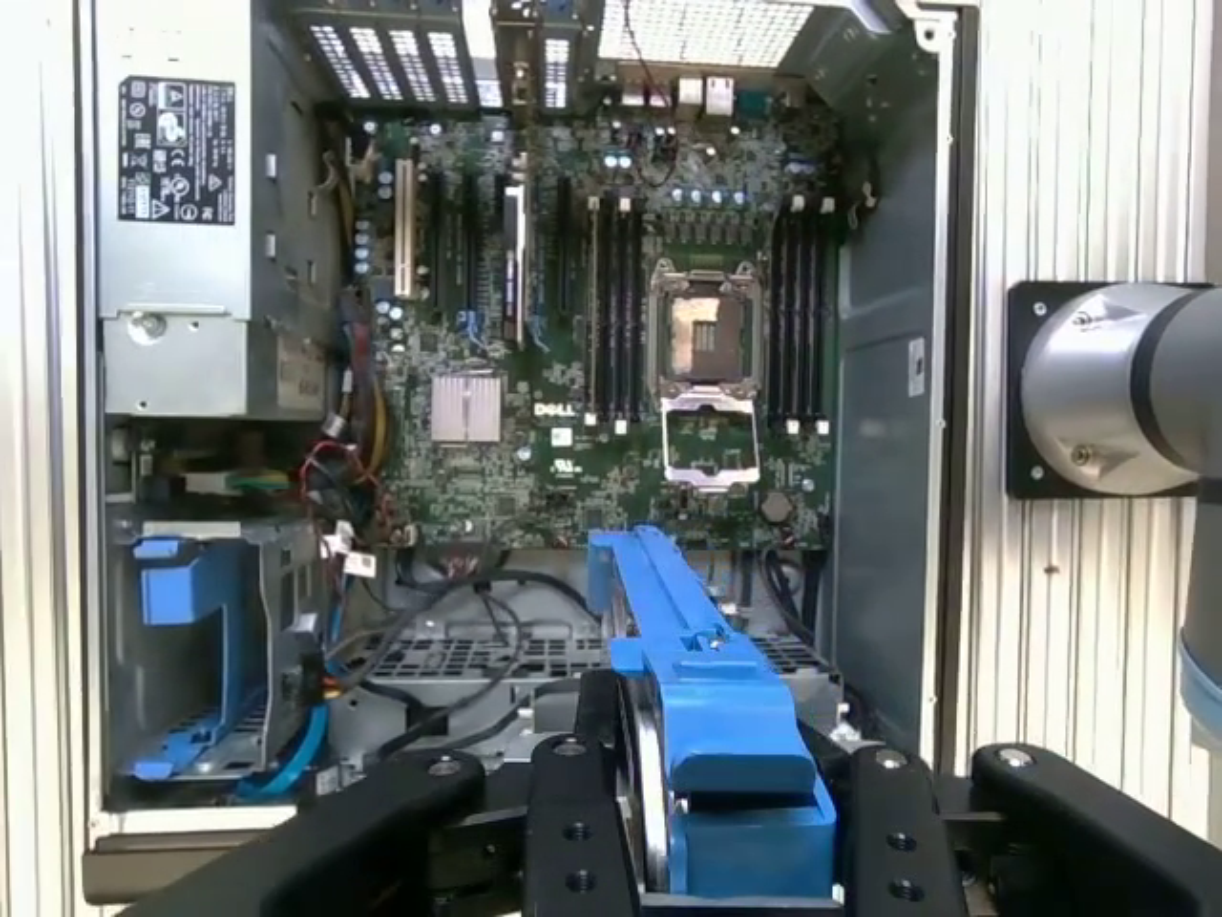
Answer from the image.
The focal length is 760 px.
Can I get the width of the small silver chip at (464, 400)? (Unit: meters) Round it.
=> 0.04 meters
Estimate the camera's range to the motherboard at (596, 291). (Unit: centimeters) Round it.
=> 50 centimeters
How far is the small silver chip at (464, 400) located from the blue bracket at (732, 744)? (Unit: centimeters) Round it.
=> 41 centimeters
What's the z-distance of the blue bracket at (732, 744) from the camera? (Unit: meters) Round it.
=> 0.10 meters
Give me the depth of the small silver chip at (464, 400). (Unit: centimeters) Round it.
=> 49 centimeters
